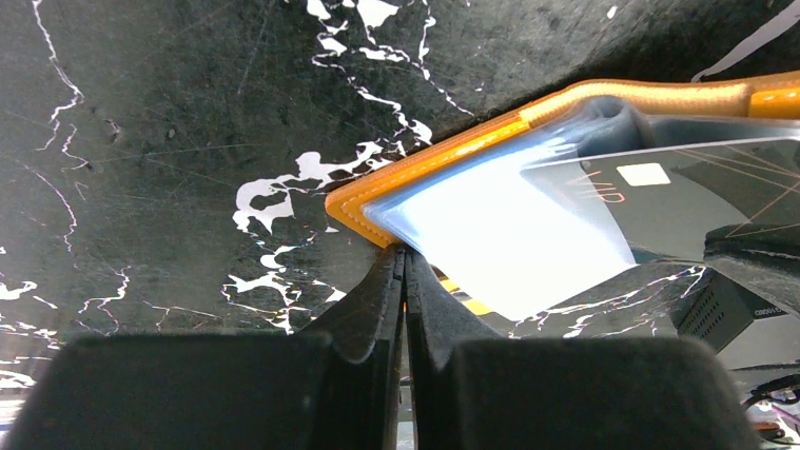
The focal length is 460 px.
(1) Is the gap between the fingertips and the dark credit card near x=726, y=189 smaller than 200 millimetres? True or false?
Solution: true
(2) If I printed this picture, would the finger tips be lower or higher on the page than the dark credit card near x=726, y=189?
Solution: lower
